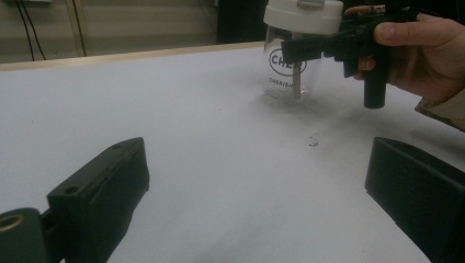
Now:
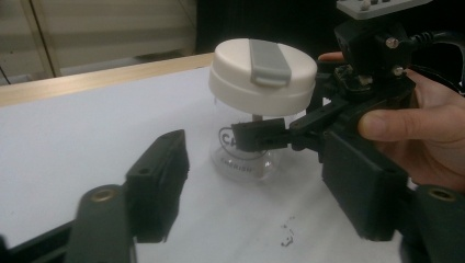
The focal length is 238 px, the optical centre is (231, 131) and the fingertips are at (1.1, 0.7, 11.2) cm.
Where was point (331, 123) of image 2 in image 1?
[354, 32]
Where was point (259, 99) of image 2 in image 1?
[302, 19]
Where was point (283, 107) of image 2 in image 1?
[319, 26]
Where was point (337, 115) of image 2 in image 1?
[357, 26]
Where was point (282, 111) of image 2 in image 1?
[319, 29]
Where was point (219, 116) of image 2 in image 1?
[270, 43]
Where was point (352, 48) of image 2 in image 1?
out of view
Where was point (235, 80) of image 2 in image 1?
[285, 6]
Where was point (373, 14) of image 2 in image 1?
out of view
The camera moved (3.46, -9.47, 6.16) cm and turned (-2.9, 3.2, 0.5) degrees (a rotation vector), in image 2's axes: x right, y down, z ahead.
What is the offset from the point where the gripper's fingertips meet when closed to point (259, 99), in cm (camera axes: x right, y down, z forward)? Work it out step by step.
Match in image 1: (302, 19)
Lens distortion: small
Without the rotation = (302, 19) rotated by (2.9, -3.2, -0.5) degrees = (288, 5)
Parallax in y = 5 − 99 = -94 px
Pixels from centre = 5 − 131 = -126 px
Depth = (focal length × move down − pixels from centre × move ahead) ÷ parallax = (238 × (-9.47) − (-126) × 6.16) ÷ (-94) = (-2253.86 − (-776.16)) ÷ (-94) = -1477.7 ÷ (-94) = 15.7 cm
Right of the camera = (x − centre x) × depth ÷ focal length = (259 − 231) × 15.7 ÷ 238 = 1.8 cm
Down from the camera = (y − centre y) × depth ÷ focal length = (99 − 131) × 15.7 ÷ 238 = -2.1 cm
From the fingertips = (right, down, depth) − fingertips = (1.8, -2.1, 15.7) − (1.1, 0.7, 11.2) = (0.7, -2.8, 4.5) cm
Is that point where the fingertips would close? no
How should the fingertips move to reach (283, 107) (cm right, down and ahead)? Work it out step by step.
Match in image 1: (319, 26)
Lens distortion: small
Without the rotation = (319, 26) rotated by (2.9, -3.2, -0.5) degrees = (305, 13)
Parallax in y = 13 − 107 = -94 px
Pixels from centre = 13 − 131 = -118 px
Depth = (focal length × move down − pixels from centre × move ahead) ÷ parallax = (238 × (-9.47) − (-118) × 6.16) ÷ (-94) = (-2253.86 − (-726.88)) ÷ (-94) = -1526.98 ÷ (-94) = 16.2 cm
Right of the camera = (x − centre x) × depth ÷ focal length = (283 − 231) × 16.2 ÷ 238 = 3.5 cm
Down from the camera = (y − centre y) × depth ÷ focal length = (107 − 131) × 16.2 ÷ 238 = -1.6 cm
From the fingertips = (right, down, depth) − fingertips = (3.5, -1.6, 16.2) − (1.1, 0.7, 11.2) = (2.4, -2.3, 5.0) cm
Is that point where the fingertips would close? no
